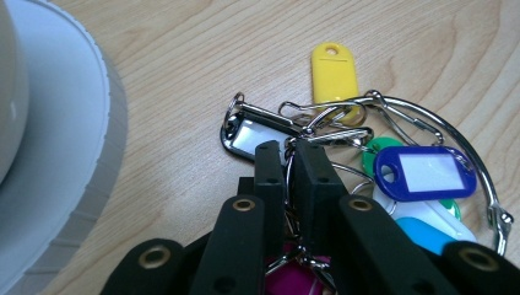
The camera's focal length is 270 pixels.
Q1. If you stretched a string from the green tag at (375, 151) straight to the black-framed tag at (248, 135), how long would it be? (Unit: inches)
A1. roughly 2 inches

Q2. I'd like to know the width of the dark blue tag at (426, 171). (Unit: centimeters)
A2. roughly 2 centimeters

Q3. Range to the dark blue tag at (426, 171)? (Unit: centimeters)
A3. roughly 10 centimeters

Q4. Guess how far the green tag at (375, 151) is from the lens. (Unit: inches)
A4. roughly 4 inches

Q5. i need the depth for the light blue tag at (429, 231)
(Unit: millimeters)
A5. roughly 79 millimeters

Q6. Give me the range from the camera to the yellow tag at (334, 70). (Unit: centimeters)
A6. roughly 13 centimeters

